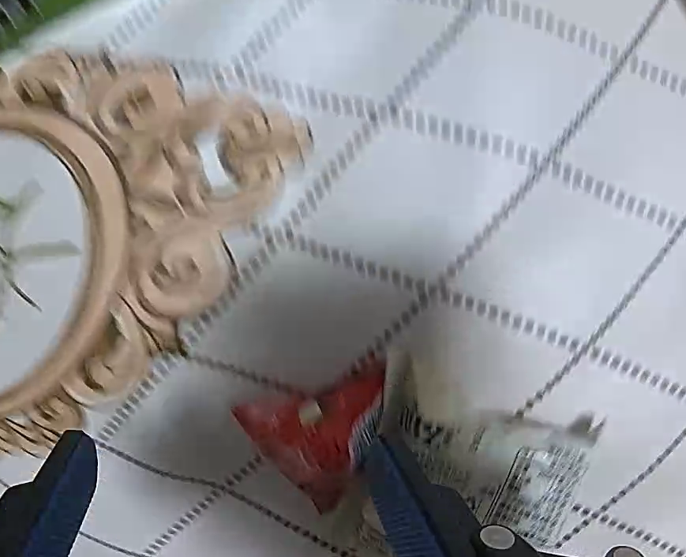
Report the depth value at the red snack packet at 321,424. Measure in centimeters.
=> 17.5 cm
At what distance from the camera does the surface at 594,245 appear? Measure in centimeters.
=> 16.3 cm
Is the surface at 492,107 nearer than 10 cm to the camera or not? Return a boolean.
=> False
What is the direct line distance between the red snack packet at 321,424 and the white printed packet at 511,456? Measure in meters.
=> 0.072 m
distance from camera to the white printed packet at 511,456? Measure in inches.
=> 6.4 in
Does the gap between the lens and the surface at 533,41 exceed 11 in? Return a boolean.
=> False
